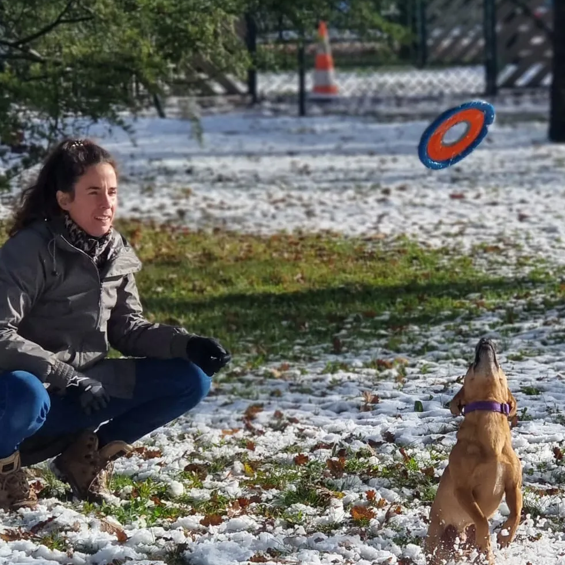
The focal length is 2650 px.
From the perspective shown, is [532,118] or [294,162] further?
[532,118]

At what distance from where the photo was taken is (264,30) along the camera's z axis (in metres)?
17.8

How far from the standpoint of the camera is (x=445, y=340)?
51.5 ft

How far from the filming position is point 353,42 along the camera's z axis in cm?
4021

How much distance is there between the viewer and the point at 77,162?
9.56 m

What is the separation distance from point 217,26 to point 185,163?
49.6 ft

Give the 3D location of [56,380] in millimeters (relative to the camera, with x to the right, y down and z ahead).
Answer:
(-795, 346, 9314)

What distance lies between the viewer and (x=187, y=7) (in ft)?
50.9

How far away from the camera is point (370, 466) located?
11079 millimetres

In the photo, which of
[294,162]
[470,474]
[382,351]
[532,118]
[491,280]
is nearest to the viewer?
[470,474]

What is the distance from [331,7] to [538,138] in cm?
1694

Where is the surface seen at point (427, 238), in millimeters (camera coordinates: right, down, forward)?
(1216, -367, 22247)

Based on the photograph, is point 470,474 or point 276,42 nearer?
point 470,474

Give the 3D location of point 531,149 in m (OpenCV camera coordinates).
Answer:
(3.03, -1.62, 32.25)

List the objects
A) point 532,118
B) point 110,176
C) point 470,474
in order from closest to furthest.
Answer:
point 470,474 < point 110,176 < point 532,118

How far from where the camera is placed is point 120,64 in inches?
592

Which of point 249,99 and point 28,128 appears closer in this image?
point 28,128

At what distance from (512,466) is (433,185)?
19766 millimetres

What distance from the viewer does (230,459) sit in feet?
37.6

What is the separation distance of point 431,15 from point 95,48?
3133 cm

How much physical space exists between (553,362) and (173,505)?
184 inches

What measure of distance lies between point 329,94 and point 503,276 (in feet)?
76.2

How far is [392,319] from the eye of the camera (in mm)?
16823
